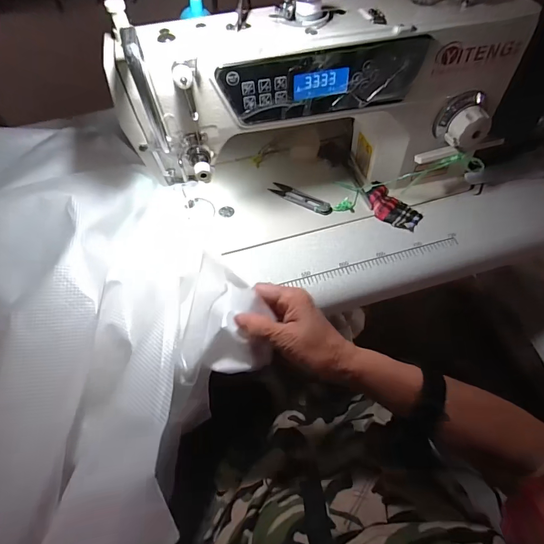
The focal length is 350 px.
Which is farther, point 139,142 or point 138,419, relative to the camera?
point 139,142

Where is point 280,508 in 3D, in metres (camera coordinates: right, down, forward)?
(0.009, 0.245, 0.365)

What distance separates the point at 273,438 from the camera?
48.6 centimetres

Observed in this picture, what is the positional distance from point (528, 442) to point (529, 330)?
13.39 inches

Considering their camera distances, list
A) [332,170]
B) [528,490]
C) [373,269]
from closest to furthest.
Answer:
[528,490], [373,269], [332,170]

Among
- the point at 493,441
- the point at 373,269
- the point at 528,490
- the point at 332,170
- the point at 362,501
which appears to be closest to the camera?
the point at 528,490

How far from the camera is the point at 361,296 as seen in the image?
423 millimetres

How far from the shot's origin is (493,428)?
31.5 cm

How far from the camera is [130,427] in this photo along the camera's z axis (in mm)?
259

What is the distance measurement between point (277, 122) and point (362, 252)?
0.609 feet

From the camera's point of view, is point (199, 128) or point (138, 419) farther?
point (199, 128)

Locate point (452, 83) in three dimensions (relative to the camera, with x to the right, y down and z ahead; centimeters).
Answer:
(19.8, -20.7, 37.8)

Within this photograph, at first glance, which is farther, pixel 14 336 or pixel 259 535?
pixel 259 535

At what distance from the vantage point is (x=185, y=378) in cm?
34.8

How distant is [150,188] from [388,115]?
31.8cm

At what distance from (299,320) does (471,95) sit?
0.318 meters

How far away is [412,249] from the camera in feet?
1.417

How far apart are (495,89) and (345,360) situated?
35.1 centimetres

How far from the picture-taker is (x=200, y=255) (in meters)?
0.435

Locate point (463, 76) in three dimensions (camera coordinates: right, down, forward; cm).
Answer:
(20.8, -21.2, 37.3)

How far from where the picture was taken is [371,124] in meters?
0.445

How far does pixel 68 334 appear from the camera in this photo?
29.8cm

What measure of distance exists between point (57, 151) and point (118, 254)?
214mm
